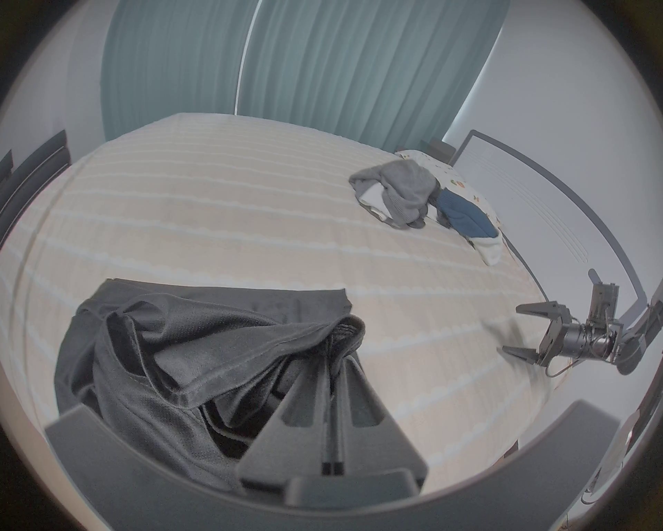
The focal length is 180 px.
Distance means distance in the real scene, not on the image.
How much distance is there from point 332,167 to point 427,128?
1.367 meters

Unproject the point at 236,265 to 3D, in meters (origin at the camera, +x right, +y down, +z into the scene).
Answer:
(-0.118, 0.000, 0.208)

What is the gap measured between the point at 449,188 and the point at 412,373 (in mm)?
779

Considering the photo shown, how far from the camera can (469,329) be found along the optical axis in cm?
25.7

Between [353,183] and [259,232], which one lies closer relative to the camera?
[259,232]

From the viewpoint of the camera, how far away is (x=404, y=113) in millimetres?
1086

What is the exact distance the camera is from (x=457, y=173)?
3.181 feet

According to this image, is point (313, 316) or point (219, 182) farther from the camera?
point (219, 182)

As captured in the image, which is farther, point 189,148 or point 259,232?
point 189,148

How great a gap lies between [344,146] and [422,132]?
3.309 ft

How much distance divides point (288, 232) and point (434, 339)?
27.2cm

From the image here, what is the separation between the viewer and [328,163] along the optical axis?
1.752 feet

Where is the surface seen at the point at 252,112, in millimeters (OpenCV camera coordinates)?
(-579, -1128, 1003)

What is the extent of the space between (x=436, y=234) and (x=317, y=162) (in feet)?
1.346

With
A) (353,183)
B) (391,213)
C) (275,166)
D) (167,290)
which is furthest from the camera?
(353,183)

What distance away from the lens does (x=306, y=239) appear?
275mm

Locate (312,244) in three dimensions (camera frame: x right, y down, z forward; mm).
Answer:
(-27, -32, 272)

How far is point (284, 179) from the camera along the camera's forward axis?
15.03 inches

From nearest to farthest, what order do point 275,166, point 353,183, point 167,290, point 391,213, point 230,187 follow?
point 167,290, point 230,187, point 391,213, point 275,166, point 353,183

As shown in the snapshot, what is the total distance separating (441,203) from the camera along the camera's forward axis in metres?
0.494

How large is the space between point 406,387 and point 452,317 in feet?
0.526

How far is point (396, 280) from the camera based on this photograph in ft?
0.913

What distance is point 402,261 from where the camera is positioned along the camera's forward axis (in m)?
0.315
